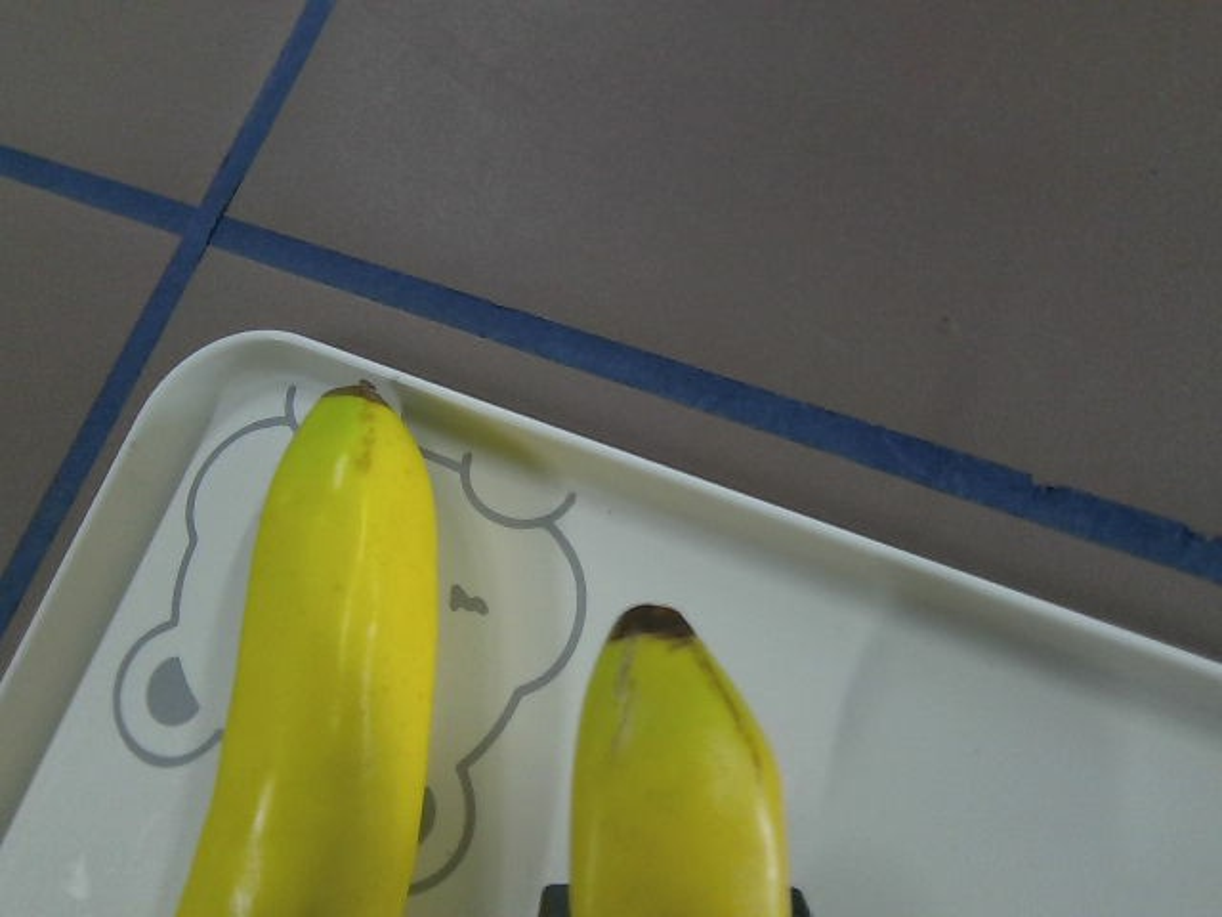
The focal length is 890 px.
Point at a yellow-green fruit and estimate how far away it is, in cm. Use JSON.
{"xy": [312, 830], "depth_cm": 16.4}
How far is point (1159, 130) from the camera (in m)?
0.20
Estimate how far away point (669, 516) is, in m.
0.20
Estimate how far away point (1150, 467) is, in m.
0.18
